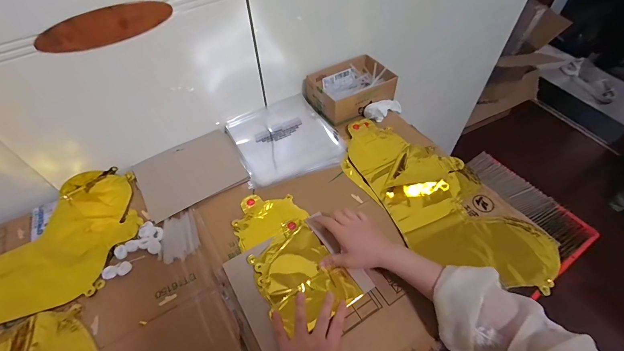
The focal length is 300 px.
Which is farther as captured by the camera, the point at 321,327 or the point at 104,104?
the point at 104,104

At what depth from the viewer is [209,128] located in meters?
0.73

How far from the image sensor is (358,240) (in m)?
0.49

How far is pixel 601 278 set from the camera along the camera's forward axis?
1.60 meters

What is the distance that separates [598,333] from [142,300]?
84.61 inches

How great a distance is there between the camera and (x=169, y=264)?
0.51 meters

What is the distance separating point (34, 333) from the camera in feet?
1.47

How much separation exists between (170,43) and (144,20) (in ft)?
0.42

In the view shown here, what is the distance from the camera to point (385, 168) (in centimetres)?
63.4

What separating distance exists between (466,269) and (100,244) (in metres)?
0.60

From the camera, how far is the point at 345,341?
438 millimetres

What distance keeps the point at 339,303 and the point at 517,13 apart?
3.895 feet

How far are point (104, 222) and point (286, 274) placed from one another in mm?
363

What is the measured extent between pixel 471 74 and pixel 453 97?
0.517 ft

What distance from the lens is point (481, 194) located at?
1.961 ft

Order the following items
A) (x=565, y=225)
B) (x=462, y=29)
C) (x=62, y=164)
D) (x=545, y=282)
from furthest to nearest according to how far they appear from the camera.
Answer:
1. (x=462, y=29)
2. (x=565, y=225)
3. (x=62, y=164)
4. (x=545, y=282)

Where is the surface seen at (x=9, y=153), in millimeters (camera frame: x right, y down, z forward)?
(-512, -38, 513)

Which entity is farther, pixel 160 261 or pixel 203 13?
pixel 203 13

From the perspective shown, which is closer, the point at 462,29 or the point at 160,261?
the point at 160,261

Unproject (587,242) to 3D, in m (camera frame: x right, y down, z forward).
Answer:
(0.755, 0.184, 0.833)

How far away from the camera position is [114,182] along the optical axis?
24.34 inches

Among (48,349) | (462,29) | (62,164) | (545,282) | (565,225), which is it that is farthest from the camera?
(462,29)

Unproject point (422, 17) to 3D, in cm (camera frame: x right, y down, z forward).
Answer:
(46.8, -67.1, 129.0)
